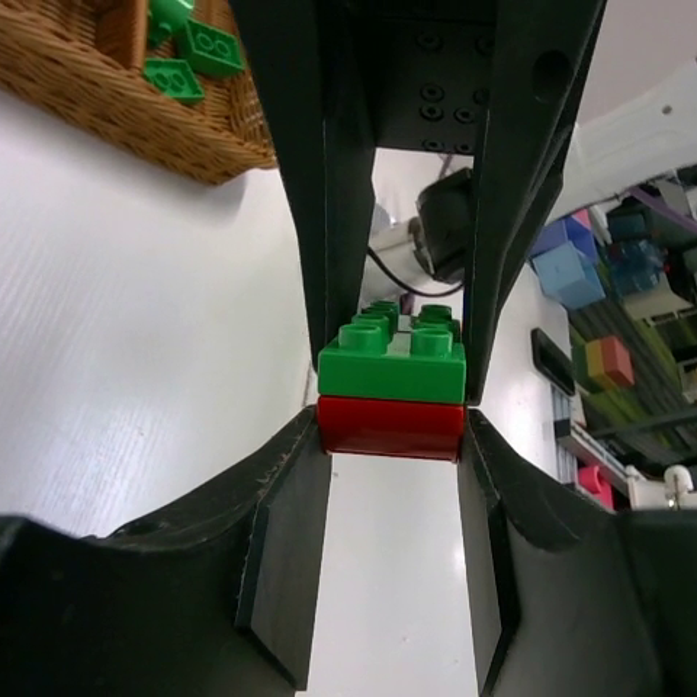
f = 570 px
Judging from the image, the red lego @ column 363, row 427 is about 0.032 m long.
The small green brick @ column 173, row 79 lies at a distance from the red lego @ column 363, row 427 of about 0.411 m.
